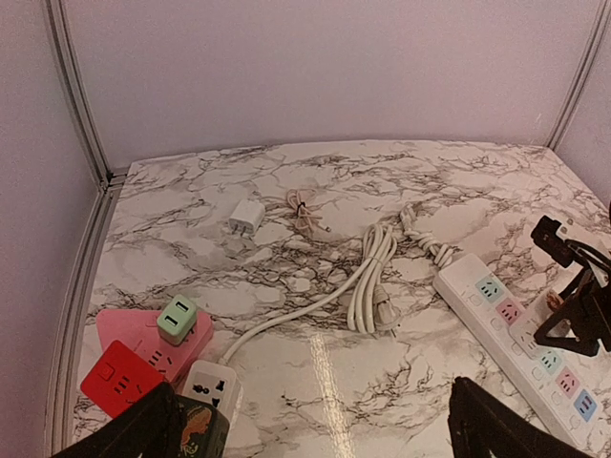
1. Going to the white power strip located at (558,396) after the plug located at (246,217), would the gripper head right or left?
Right.
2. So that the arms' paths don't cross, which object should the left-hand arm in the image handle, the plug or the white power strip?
The plug.
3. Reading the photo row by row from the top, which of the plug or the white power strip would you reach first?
The plug.
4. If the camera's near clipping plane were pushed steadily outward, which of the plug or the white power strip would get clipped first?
The white power strip.
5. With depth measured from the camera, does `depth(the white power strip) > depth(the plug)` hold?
No.
